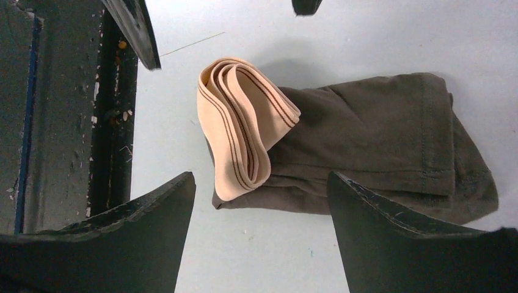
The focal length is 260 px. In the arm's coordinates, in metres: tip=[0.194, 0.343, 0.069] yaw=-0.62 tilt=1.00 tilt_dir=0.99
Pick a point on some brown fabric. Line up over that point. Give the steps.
Brown fabric: at (378, 131)
Spot straight below the gripper: (261, 177)
Offset right in the image ~ 0.081 m
Offset up in the image ~ 0.032 m
Image right, in the arm's axes = (cos(yaw), sin(yaw)) = (cos(-0.62), sin(-0.62)) = (0.814, -0.581)
Image up, in the arm's axes = (-sin(yaw), cos(yaw)) = (0.581, 0.814)
Move = offset right * image right + offset up * image up = 0.081 * (0.814, -0.581) + 0.032 * (0.581, 0.814) = (0.085, -0.021) m
Target = tip + move = (0.194, 0.343) + (0.085, -0.021) = (0.279, 0.322) m
Length of the move = sqrt(0.085**2 + (-0.021)**2) = 0.088 m
Lined up before the move (within 0.02 m)? 0.088 >= 0.02, so no
